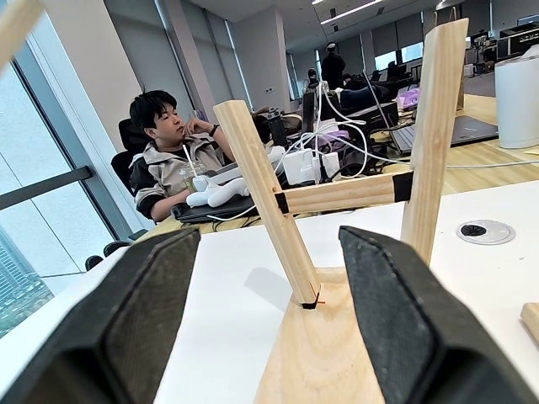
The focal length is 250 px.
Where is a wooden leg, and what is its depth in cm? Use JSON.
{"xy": [232, 114], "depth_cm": 23.3}
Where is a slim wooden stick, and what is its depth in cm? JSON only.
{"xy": [446, 39], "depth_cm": 15.5}
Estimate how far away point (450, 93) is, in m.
0.164
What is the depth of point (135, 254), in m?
0.072
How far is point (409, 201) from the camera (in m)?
0.203
